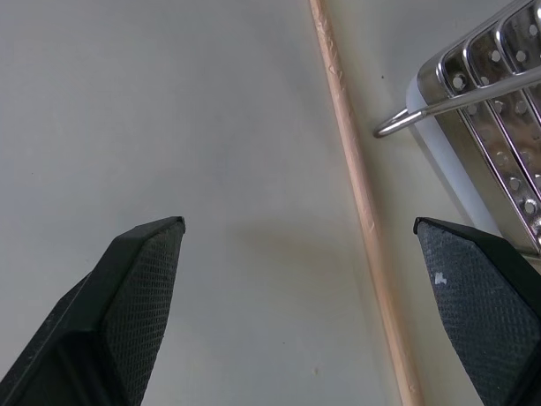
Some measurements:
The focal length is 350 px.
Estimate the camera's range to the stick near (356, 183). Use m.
0.137 m

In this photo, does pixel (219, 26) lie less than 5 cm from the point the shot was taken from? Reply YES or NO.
NO

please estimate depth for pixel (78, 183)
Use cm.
11.9 cm

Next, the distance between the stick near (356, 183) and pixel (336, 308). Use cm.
5.0 cm

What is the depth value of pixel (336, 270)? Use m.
0.135 m

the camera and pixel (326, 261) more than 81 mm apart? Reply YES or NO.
YES

